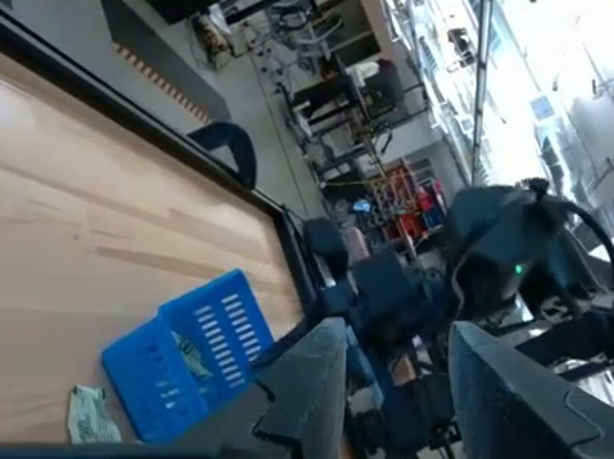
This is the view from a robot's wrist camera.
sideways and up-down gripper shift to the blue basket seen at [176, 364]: left: 119mm / down: 103mm
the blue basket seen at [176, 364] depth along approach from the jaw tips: 159mm
